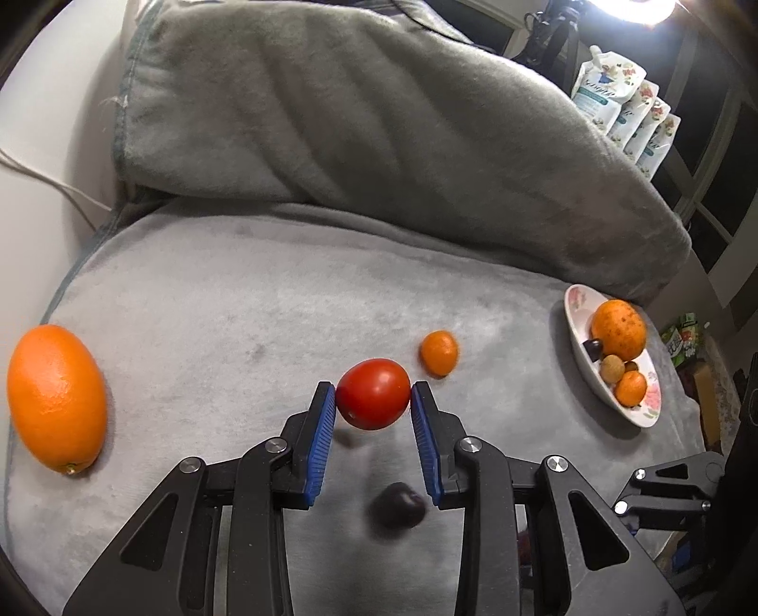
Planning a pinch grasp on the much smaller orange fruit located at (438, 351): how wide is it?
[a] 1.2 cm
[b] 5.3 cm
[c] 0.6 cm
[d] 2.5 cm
d
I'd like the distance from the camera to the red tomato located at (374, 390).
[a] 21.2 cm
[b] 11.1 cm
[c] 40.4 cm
b
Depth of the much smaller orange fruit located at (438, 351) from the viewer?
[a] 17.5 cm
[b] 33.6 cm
a
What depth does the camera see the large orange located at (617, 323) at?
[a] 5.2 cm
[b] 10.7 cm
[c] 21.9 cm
c
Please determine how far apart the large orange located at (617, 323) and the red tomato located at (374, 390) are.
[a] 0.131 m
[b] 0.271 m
b
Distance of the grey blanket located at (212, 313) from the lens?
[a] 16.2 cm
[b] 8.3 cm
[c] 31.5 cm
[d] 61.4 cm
a
